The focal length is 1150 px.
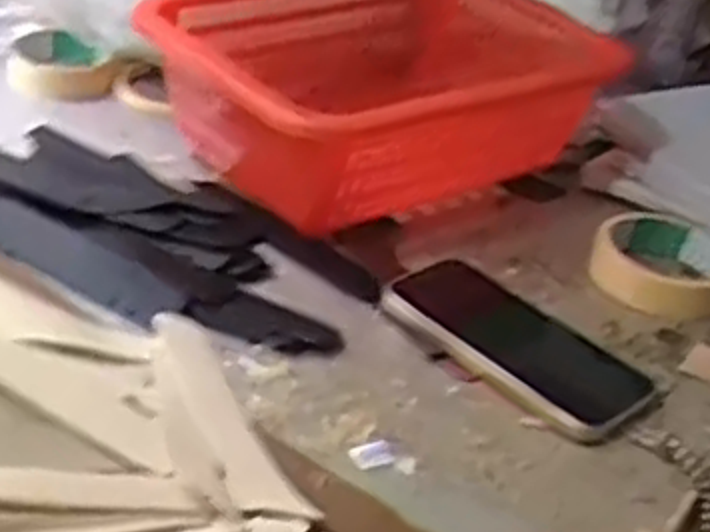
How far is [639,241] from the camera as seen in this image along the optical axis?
2.659ft

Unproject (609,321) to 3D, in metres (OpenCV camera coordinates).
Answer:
(0.164, 0.035, 0.754)

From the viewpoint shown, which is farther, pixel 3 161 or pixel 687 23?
pixel 687 23

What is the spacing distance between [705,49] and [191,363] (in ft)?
2.286

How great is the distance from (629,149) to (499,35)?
133 millimetres

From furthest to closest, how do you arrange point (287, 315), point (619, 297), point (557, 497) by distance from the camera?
1. point (619, 297)
2. point (287, 315)
3. point (557, 497)

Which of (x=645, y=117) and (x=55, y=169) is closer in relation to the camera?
(x=55, y=169)

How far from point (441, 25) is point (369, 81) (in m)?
0.076

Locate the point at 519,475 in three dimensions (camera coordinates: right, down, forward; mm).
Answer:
(84, 107, 600)

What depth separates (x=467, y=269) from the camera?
728 millimetres

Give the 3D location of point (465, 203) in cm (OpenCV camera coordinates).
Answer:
(7.9, -4.5, 83.0)

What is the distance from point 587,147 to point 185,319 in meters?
0.388

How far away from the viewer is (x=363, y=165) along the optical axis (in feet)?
2.337

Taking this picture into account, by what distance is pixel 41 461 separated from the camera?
491 millimetres

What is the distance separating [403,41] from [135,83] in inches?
9.00

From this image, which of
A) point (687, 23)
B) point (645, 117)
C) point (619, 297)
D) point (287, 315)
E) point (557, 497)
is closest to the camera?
point (557, 497)

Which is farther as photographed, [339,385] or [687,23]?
[687,23]

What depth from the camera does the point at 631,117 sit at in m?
0.911

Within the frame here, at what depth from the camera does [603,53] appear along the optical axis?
32.53 inches

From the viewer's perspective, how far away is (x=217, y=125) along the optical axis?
31.48 inches

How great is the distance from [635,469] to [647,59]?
560 millimetres

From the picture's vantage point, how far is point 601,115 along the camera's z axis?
89.3 centimetres

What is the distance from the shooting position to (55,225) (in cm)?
70.3
